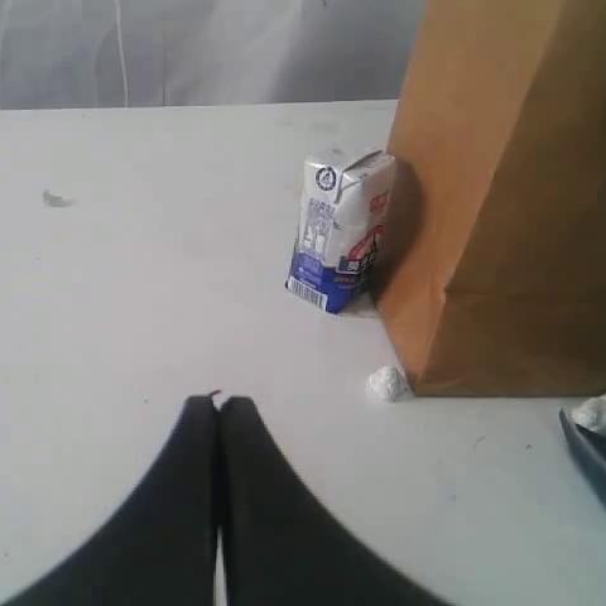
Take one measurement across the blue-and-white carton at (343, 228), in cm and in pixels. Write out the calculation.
Actual span ≈ 5.1 cm
Edges: (299, 222), (382, 235)
Span in pixels = √((382 − 299)² + (235 − 222)²) = 84 px
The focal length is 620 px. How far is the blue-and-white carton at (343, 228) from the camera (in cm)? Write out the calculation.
Distance = focal length × actual span / span in pixels = 620 × 5.1 / 84 = 37.6 cm
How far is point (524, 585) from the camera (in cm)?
26.5
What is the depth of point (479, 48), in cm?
28.7
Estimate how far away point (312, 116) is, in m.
0.721
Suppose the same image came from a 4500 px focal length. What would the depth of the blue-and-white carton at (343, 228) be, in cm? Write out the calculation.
Distance = focal length × actual span / span in pixels = 4500 × 5.1 / 84 = 273.2 cm
